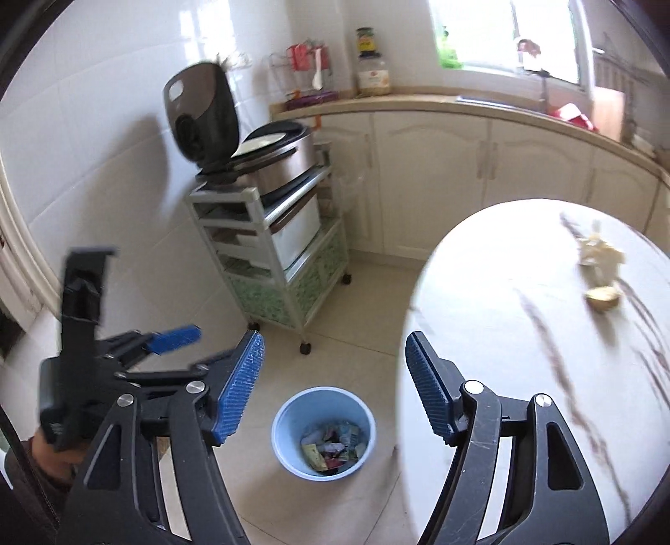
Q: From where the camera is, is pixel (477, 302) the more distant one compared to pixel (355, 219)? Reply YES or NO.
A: NO
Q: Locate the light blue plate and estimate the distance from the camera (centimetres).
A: No light blue plate in view, so I can't say.
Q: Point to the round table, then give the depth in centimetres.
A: (503, 336), 17 cm
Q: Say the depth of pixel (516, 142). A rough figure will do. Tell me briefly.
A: The z-distance from the camera to pixel (516, 142) is 66 cm.
